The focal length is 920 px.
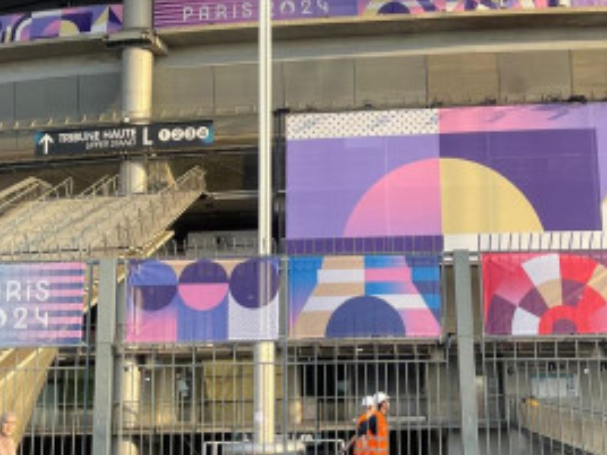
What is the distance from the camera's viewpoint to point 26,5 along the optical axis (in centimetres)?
4564

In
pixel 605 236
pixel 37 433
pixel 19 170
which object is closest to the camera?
pixel 37 433

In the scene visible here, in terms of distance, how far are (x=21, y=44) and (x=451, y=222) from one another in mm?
16132

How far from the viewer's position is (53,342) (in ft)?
34.0

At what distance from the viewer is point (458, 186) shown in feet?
92.3

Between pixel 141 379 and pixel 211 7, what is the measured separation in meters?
21.7

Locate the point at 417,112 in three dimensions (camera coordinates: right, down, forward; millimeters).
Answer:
(3628, -3663, 28918)

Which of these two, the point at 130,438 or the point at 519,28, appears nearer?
the point at 130,438

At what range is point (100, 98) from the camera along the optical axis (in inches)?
1278

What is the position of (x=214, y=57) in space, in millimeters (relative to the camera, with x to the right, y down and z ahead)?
(-3081, -5879, 31718)

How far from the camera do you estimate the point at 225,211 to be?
34.5m

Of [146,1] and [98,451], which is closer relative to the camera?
[98,451]

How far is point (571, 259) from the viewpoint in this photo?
1015 centimetres

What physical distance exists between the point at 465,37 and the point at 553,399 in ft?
67.0

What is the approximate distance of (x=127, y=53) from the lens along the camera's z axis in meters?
31.2

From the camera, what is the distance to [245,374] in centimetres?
1144

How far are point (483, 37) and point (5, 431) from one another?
24004 millimetres

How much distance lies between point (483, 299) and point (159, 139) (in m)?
21.3

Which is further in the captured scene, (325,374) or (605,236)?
(605,236)

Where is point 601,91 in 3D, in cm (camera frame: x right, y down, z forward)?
(966, -441, 2936)

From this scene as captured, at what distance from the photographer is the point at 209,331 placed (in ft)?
34.1

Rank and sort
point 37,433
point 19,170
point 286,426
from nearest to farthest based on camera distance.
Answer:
point 286,426 → point 37,433 → point 19,170

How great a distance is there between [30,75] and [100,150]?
4.87 m
